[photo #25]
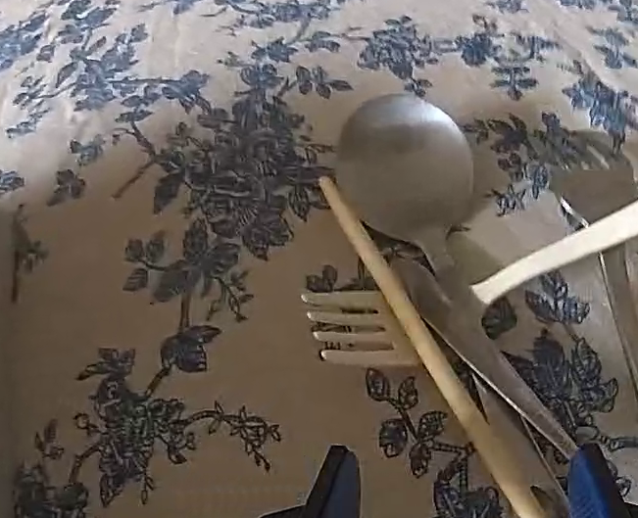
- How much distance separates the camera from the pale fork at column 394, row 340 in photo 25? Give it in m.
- 0.159 meters.
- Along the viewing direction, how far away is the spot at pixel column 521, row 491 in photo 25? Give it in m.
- 0.125 meters.
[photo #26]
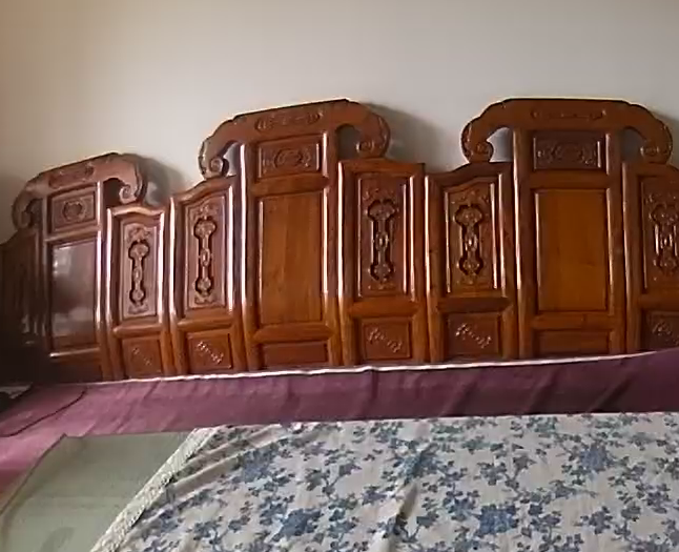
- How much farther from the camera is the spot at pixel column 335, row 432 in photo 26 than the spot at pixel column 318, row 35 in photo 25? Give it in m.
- 0.693 meters.
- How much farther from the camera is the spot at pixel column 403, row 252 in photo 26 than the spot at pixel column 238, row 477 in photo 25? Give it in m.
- 1.482 meters.
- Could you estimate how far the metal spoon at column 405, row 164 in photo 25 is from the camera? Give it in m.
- 0.184 meters.
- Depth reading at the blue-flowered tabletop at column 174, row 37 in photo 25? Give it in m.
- 0.274 meters.
